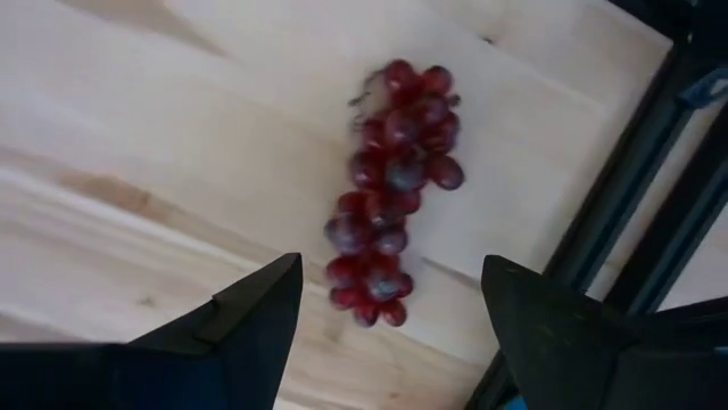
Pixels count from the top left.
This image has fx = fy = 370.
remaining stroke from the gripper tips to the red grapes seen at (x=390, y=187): 7 centimeters
